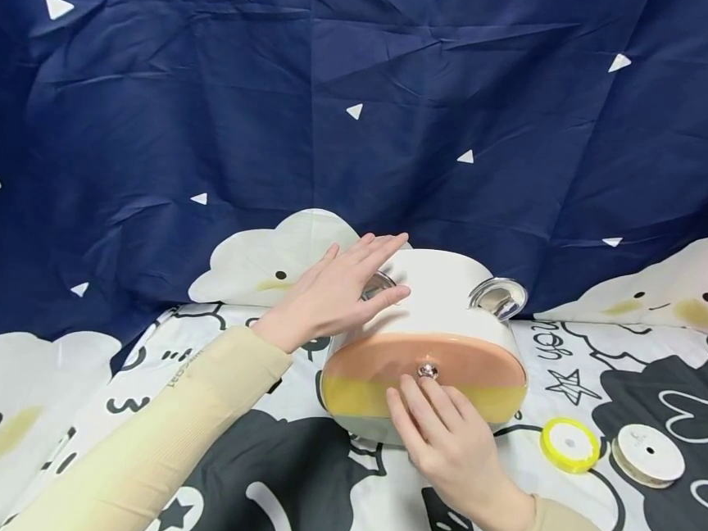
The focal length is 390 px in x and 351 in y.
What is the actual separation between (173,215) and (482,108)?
0.494 metres

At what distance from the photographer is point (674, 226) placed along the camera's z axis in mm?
505

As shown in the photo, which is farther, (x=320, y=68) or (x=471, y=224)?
(x=471, y=224)

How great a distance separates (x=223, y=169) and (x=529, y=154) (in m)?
0.447

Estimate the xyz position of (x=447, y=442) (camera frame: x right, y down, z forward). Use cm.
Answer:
(7.7, 16.1, 31.7)

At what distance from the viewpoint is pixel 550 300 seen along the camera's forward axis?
65.0 centimetres

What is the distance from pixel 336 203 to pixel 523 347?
0.432m

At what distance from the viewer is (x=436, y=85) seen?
0.479 m

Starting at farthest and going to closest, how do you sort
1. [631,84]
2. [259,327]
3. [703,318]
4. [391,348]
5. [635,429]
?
[703,318]
[635,429]
[631,84]
[391,348]
[259,327]

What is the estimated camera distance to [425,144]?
0.534 meters

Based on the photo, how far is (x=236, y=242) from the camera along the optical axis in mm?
675

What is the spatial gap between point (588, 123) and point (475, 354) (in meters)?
0.381

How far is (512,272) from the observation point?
0.631 metres

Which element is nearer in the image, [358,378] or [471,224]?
[358,378]

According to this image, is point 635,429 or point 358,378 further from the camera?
point 635,429

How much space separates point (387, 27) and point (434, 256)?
309 mm

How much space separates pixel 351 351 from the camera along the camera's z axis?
40.5 centimetres

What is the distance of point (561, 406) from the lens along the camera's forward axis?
0.570 metres

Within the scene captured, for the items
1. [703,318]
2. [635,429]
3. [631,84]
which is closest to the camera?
[631,84]

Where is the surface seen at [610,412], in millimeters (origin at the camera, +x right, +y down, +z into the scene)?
(389, 249, 555)

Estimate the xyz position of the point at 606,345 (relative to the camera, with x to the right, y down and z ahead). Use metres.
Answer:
(0.460, 0.163, 0.666)

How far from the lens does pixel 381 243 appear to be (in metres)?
0.427

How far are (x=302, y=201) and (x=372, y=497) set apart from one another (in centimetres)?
45.1
